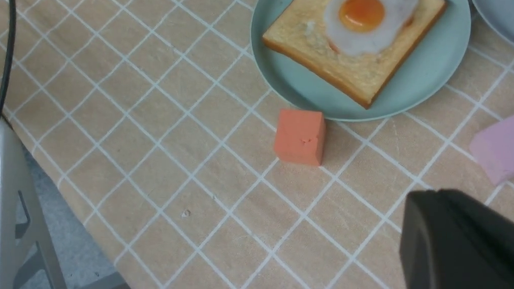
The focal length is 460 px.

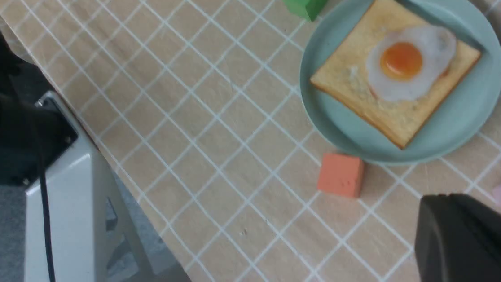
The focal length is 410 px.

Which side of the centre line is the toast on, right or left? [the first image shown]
Right.

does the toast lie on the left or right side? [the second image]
Right.

